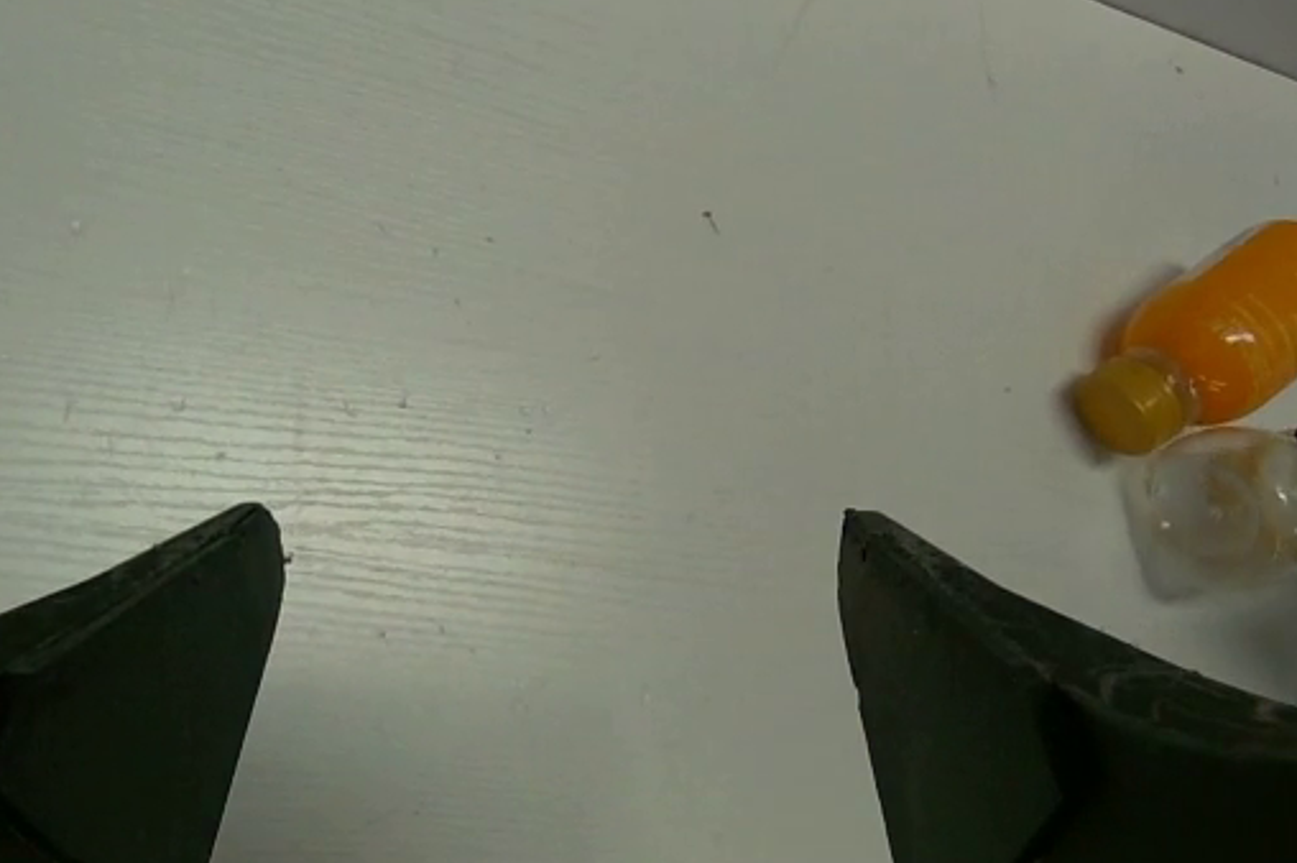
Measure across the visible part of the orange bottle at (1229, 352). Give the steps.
True span ≈ 6.1 cm
Edges: (1180, 279), (1263, 402)
Span in pixels = √((1263 − 1180)² + (402 − 279)²) = 148 px
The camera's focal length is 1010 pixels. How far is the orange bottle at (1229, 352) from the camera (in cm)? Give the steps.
Distance = focal length × true span ÷ span in pixels = 1010 × 6.1 ÷ 148 = 41.6 cm
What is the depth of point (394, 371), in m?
0.33
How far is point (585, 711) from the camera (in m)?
0.33
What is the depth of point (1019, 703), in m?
0.08
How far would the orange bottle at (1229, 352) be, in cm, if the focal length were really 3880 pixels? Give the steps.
Distance = focal length × true span ÷ span in pixels = 3880 × 6.1 ÷ 148 = 159.9 cm
